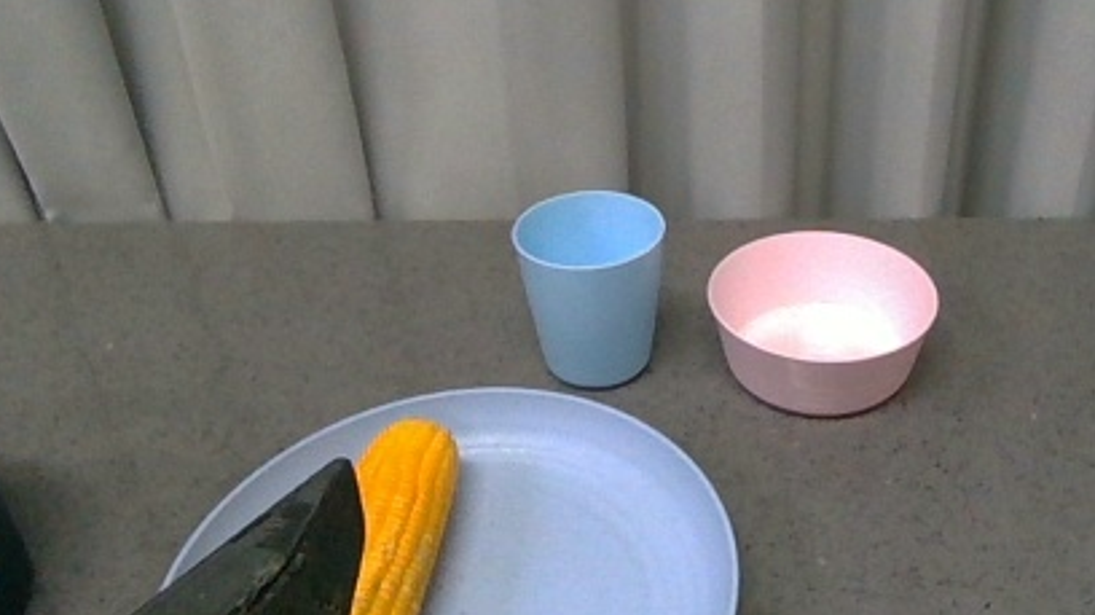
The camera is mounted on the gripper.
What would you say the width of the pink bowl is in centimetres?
11.1cm

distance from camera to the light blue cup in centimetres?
53.7cm

